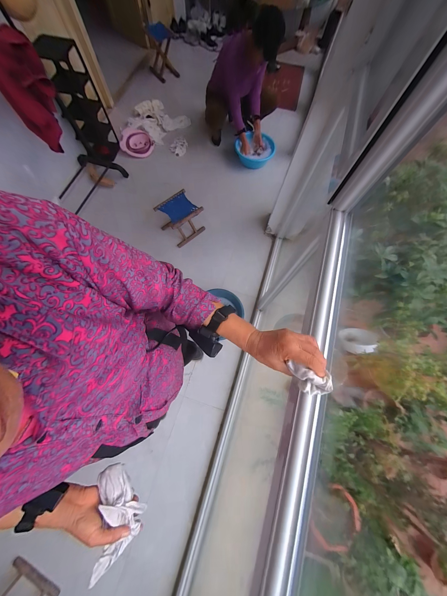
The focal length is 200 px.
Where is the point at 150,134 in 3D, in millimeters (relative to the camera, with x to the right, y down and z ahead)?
(-738, -1661, 2050)

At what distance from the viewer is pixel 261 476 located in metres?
1.218

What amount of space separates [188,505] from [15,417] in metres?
1.698

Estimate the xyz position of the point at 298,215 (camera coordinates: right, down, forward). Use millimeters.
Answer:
(586, -644, 1577)

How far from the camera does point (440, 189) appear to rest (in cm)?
109.2

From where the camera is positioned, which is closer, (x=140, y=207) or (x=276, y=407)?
(x=276, y=407)

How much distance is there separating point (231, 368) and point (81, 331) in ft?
4.301

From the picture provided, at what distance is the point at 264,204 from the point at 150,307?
180.8cm

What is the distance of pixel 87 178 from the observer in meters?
1.861

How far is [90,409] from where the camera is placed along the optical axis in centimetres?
26.6

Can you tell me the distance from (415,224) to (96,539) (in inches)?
68.26

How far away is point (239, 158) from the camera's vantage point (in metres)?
2.071

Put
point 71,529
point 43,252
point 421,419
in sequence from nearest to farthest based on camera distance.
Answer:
1. point 43,252
2. point 71,529
3. point 421,419

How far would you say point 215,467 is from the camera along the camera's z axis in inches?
52.23

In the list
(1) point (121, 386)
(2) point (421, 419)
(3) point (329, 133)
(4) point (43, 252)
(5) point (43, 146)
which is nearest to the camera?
(4) point (43, 252)

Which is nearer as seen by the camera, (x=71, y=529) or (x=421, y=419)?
(x=71, y=529)

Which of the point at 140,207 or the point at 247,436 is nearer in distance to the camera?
the point at 247,436

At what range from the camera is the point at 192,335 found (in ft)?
1.369

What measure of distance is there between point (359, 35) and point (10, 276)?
1.271 metres

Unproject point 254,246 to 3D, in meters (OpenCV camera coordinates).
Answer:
(0.275, -0.447, 1.758)

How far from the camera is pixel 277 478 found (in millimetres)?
403

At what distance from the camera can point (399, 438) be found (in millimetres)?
1194

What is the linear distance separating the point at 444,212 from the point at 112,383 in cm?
169.2
